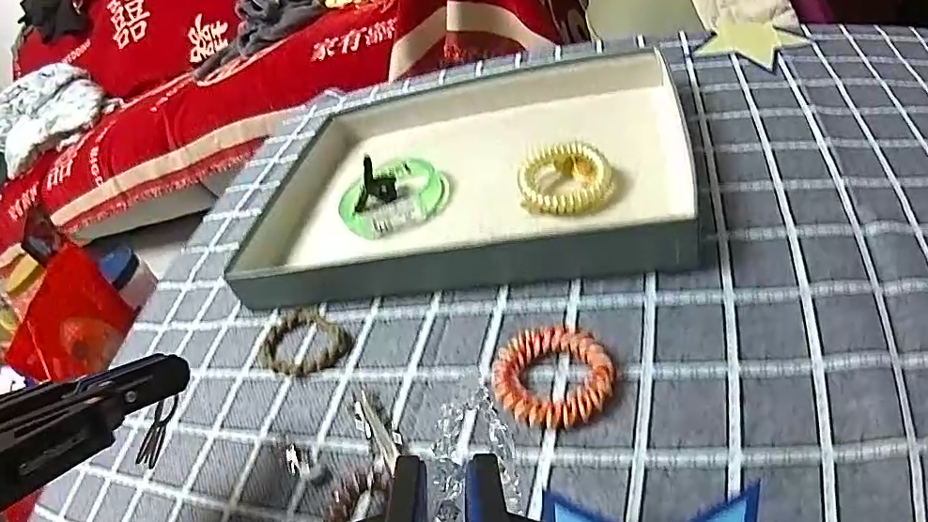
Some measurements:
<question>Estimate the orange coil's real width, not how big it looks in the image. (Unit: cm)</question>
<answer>Around 5.6 cm.</answer>
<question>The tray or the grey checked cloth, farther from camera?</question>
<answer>The tray.</answer>
